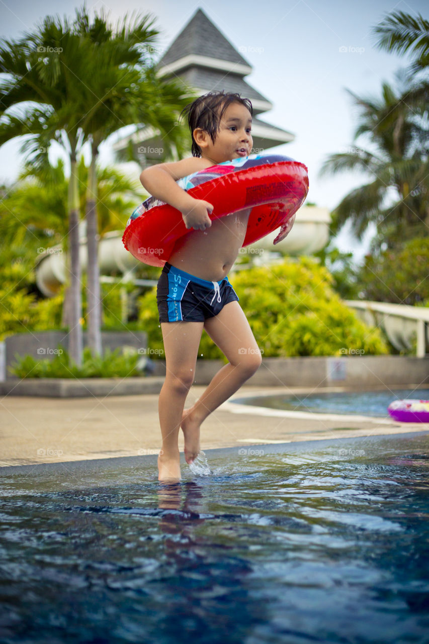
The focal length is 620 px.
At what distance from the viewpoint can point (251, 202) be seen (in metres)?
2.57

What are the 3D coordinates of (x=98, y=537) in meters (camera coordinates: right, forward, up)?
(-0.29, 1.56, -0.55)

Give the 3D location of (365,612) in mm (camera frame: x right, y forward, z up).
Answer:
(270, 1104, -520)

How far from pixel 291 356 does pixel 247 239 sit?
835 cm

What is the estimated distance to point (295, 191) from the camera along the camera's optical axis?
2732 millimetres

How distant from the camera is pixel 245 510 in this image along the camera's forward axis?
5.97 ft

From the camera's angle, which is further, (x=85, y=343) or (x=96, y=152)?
(x=85, y=343)

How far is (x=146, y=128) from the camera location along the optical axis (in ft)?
31.4

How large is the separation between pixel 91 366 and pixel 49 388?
0.83 m

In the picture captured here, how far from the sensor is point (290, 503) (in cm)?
190

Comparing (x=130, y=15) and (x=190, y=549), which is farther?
(x=130, y=15)

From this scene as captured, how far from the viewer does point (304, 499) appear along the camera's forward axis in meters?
1.97

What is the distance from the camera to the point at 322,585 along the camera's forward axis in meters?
1.22

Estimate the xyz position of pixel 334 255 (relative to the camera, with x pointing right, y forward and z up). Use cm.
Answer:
(581, 2989, 323)

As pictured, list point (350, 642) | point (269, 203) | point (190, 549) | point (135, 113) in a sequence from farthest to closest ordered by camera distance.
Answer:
point (135, 113) → point (269, 203) → point (190, 549) → point (350, 642)

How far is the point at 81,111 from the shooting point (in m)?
9.33

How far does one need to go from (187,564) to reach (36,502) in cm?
85

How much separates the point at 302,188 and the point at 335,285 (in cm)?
1887

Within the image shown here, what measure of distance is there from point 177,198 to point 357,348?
927cm

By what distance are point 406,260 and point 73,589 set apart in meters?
14.6

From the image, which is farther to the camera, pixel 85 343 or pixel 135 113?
pixel 85 343

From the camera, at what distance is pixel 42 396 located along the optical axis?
30.9 feet

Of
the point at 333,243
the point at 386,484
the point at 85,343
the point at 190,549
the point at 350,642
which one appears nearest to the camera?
the point at 350,642
